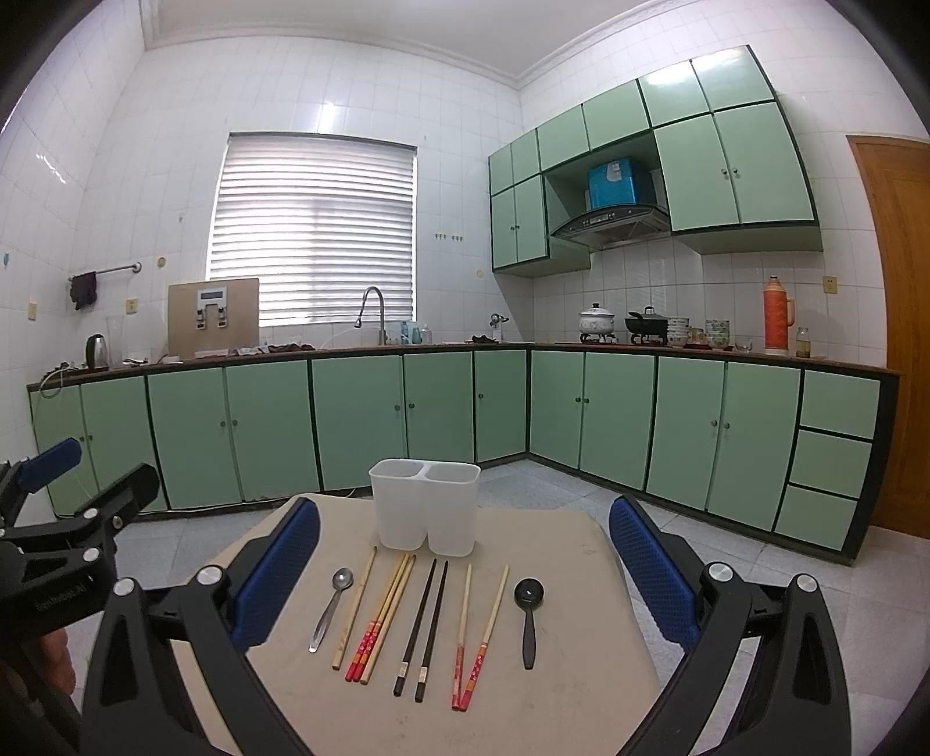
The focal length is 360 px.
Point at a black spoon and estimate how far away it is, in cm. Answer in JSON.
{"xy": [528, 604], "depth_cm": 35.4}
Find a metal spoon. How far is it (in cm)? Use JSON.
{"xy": [332, 605], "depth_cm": 34.9}
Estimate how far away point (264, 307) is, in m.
1.919
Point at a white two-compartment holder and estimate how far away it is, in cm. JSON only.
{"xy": [425, 505], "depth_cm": 46.9}
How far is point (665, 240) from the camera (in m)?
1.855
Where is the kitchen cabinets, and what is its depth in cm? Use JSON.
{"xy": [361, 419], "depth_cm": 176.5}
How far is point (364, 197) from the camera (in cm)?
214.3
